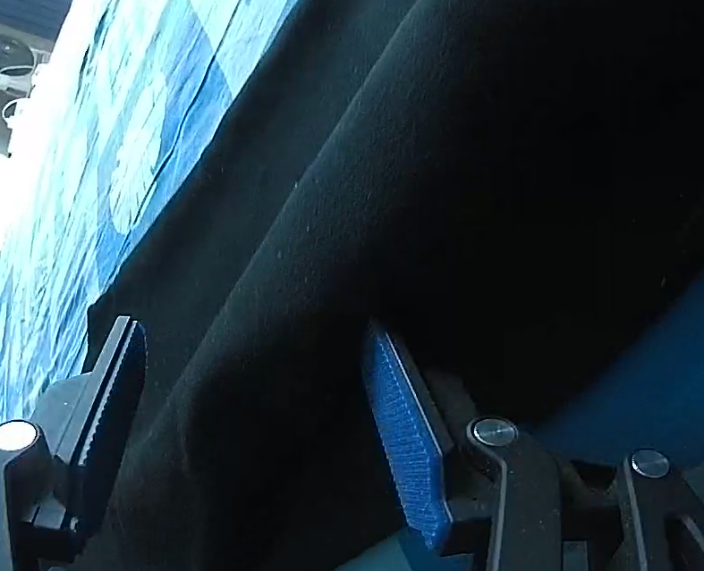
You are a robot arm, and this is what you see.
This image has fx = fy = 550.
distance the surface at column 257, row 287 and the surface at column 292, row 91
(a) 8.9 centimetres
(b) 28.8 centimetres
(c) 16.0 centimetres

a

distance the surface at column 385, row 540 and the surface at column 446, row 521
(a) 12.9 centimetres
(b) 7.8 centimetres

b

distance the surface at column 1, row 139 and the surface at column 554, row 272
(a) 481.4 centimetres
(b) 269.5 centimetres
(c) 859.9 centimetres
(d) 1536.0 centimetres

b

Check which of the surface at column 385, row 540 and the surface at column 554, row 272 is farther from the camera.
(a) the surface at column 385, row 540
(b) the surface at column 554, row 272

a

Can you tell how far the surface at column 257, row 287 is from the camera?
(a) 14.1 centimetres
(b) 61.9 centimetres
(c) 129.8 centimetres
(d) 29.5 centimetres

a

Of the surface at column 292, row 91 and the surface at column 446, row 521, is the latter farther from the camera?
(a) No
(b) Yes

a

